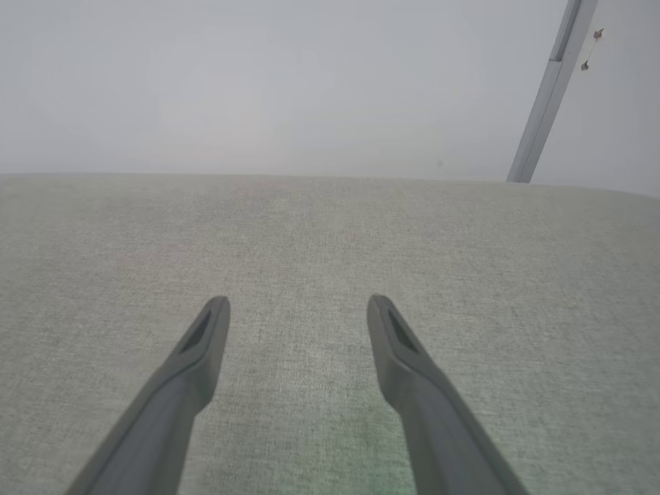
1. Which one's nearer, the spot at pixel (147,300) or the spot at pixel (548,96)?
the spot at pixel (147,300)
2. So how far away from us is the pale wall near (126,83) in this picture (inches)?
17.9 inches
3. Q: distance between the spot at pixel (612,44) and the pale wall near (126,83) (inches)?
26.1 inches
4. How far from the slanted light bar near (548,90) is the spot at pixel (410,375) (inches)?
22.0 inches
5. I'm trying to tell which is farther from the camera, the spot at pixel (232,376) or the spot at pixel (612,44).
the spot at pixel (612,44)
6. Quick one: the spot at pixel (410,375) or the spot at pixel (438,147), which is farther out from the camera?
the spot at pixel (438,147)
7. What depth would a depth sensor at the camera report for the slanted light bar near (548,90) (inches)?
19.5 inches
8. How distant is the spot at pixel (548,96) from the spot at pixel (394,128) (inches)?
8.4 inches
